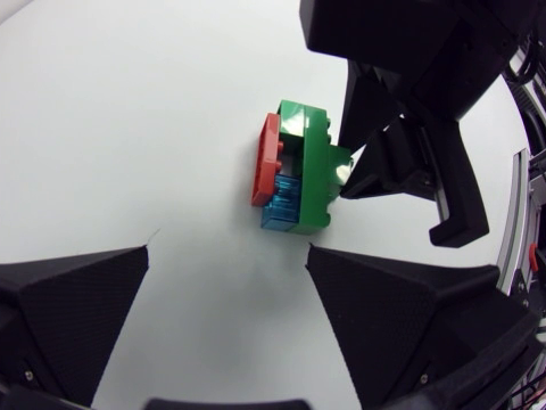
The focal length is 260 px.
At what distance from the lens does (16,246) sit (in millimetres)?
135

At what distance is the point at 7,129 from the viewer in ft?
0.500

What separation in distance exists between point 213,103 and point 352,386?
0.898ft

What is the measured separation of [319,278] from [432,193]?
0.226 feet

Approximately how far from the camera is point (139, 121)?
0.623ft

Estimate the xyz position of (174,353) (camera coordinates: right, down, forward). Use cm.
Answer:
(-6.4, 10.7, 15.1)

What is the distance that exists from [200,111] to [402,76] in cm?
16.8

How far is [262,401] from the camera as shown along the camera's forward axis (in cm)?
15.5

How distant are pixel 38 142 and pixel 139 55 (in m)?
0.138

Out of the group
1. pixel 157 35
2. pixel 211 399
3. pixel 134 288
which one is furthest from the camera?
pixel 157 35

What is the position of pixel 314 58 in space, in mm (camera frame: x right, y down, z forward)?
(53, -160, 254)

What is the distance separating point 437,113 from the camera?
0.092m

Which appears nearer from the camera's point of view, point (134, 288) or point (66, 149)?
point (134, 288)

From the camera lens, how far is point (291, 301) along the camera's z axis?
181 mm

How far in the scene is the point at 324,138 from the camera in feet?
0.614

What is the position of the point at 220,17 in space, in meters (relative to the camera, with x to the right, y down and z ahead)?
(-0.054, -0.223, 0.246)

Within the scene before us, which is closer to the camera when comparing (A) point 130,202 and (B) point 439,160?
(B) point 439,160

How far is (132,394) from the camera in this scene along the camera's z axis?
5.24 inches

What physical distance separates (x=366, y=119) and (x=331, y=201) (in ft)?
0.214

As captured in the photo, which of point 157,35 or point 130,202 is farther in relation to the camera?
point 157,35

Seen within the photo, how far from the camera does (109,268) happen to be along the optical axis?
7.1 cm

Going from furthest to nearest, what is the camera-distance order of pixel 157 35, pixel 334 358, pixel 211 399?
pixel 157 35 → pixel 334 358 → pixel 211 399

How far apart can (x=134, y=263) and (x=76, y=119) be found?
0.181m
